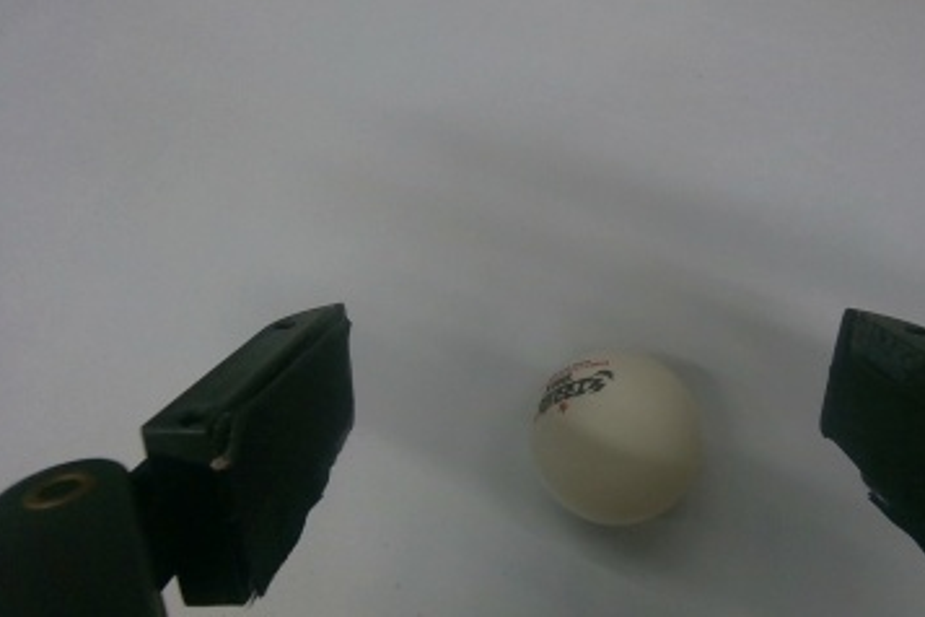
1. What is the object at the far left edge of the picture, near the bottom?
It is a dark part of the robot's gripper.
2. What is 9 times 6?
9 times 6 is 54.
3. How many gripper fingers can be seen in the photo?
Two gripper fingers can be seen.
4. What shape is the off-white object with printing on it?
It is round, like a sphere.
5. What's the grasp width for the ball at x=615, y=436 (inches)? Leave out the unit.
1.5
